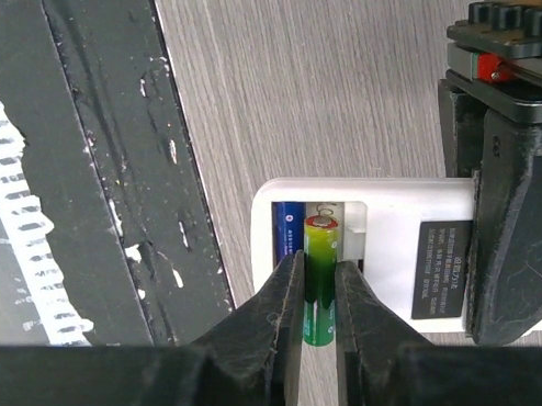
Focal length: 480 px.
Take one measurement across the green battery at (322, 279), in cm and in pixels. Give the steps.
True size ≈ 4.1 cm
Edge pixels: (322, 215), (322, 345)
Size in the image = 345 − 215 = 130 px
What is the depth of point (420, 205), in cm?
14.0
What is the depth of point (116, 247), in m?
0.316
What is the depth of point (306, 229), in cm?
13.8
